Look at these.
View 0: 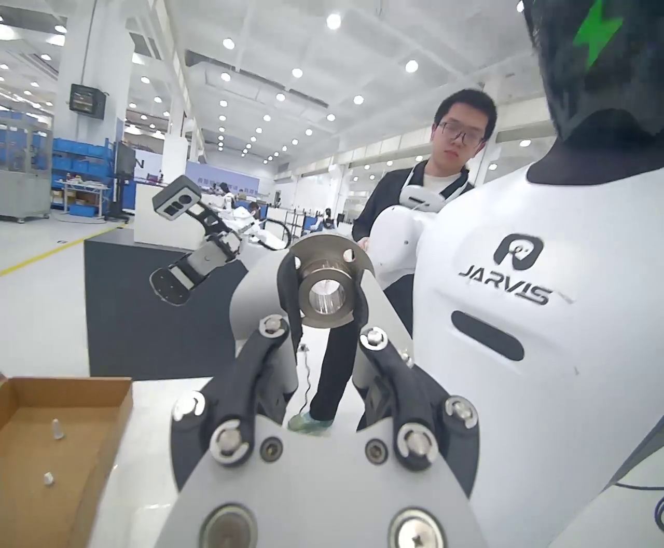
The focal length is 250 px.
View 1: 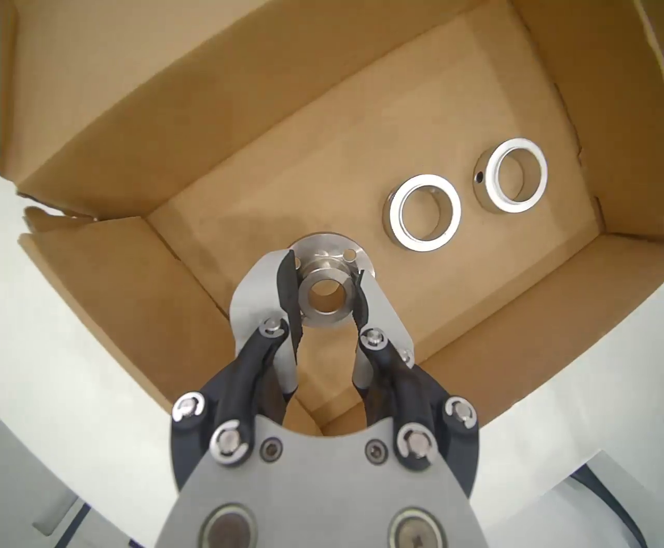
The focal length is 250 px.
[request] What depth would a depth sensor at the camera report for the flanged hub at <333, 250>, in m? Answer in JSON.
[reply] {"value_m": 0.131}
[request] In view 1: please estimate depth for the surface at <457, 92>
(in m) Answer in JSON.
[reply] {"value_m": 0.162}
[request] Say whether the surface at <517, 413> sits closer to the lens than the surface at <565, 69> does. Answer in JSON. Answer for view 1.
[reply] {"value": false}
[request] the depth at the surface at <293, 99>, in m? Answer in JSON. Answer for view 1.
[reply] {"value_m": 0.151}
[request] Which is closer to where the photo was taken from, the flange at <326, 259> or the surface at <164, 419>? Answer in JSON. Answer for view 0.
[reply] {"value": "flange at <326, 259>"}
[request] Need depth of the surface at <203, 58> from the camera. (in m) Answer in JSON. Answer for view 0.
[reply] {"value_m": 5.800}
